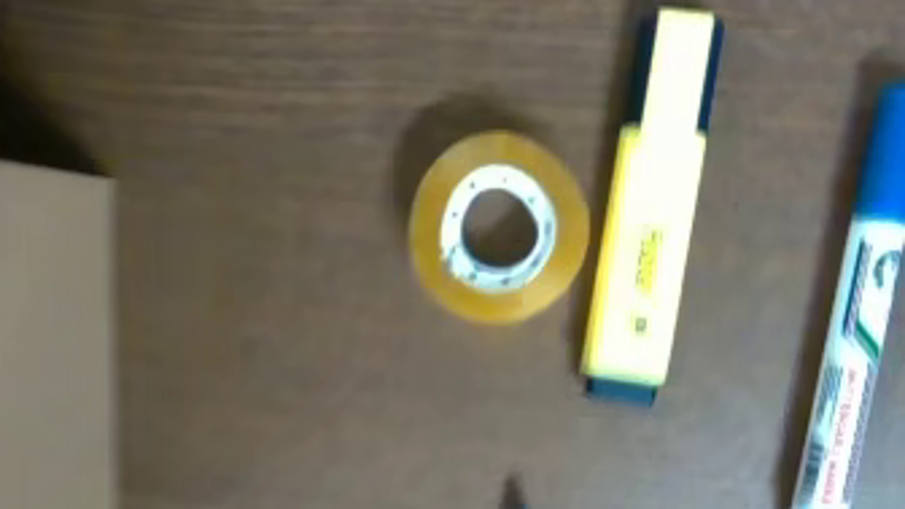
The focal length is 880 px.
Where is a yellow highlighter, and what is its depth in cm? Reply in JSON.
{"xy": [658, 154], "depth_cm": 25.8}
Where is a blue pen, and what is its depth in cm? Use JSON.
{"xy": [887, 192], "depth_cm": 25.0}
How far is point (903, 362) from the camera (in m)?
0.268
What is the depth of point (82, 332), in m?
0.288
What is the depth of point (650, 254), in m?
0.263
